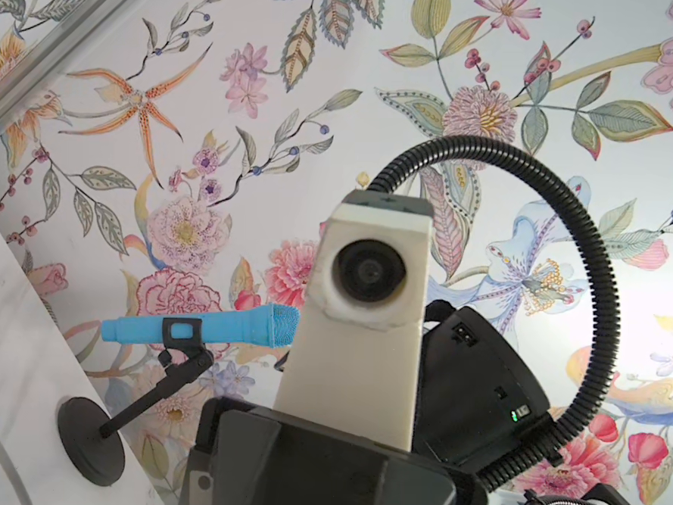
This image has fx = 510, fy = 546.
- pixel (405,350) depth from viewpoint: 16.5 centimetres.
- camera depth of pixel (195,245): 74.5 centimetres.
- pixel (236,266) or pixel (525,398) in front: Pixel (525,398).
- pixel (414,17) camera depth: 78.4 centimetres.
- pixel (20,188) distance to camera: 72.6 centimetres.
- viewer distance to pixel (57,129): 73.6 centimetres.
